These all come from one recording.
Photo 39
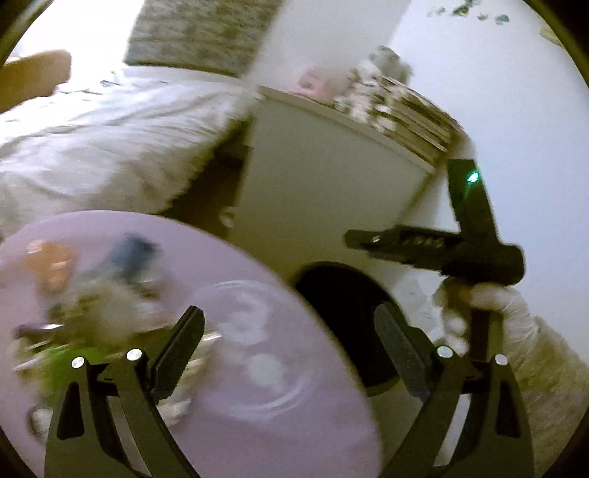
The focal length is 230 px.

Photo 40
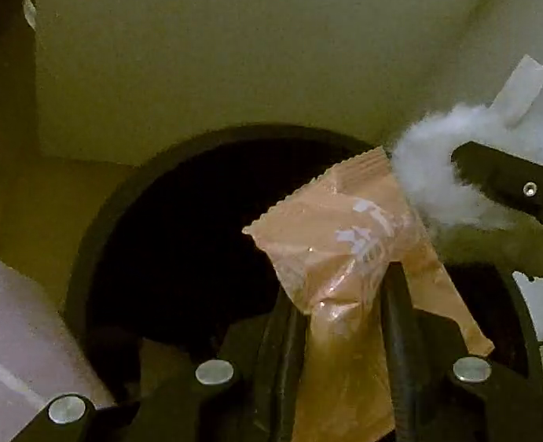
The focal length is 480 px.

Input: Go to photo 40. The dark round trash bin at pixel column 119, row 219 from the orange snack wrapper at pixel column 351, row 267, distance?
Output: around 5.8 inches
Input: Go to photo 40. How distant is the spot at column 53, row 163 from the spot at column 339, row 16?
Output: around 20.5 inches
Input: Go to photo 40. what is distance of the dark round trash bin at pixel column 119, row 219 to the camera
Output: around 9.1 inches
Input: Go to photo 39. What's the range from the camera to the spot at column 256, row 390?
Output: around 6.9 inches
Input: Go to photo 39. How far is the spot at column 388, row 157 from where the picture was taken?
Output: around 23.9 inches
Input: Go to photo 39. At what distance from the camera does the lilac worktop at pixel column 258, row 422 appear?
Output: around 5.9 inches
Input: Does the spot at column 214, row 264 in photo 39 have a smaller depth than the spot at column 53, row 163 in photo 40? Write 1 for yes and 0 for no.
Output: 1
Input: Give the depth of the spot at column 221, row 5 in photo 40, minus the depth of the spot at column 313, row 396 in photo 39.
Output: 14.5 inches
